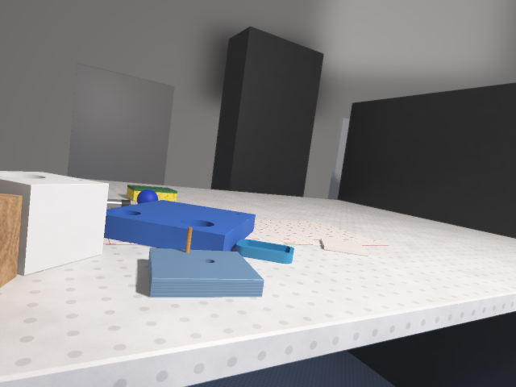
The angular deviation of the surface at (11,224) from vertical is 0°.
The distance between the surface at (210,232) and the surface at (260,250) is 70 mm.
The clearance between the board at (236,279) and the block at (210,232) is 19 mm.
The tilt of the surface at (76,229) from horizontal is 90°.
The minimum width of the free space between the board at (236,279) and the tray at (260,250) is 41 mm.
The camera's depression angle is 5°.
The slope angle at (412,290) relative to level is 0°.
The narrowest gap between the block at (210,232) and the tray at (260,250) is 6 mm.
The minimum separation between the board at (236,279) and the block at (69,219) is 55 mm.
